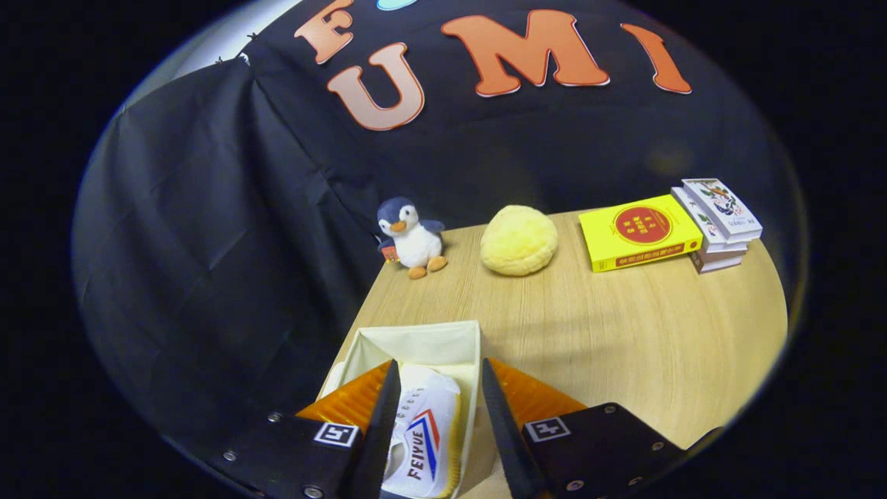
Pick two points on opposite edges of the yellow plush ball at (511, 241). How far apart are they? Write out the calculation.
True span ≈ 16.1 cm
Opposite edges: (480, 241), (558, 241)
Span in pixels = 558 - 480 = 78 px
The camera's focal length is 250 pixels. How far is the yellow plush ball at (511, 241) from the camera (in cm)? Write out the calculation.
Distance = focal length · true span / span in pixels = 250 · 16.1 / 78 = 51.6 cm
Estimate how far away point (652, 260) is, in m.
0.376
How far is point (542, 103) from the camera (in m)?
0.481
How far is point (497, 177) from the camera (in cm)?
70.4
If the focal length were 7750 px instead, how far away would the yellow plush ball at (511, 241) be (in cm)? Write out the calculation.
Distance = focal length · true span / span in pixels = 7750 · 16.1 / 78 = 1599.7 cm
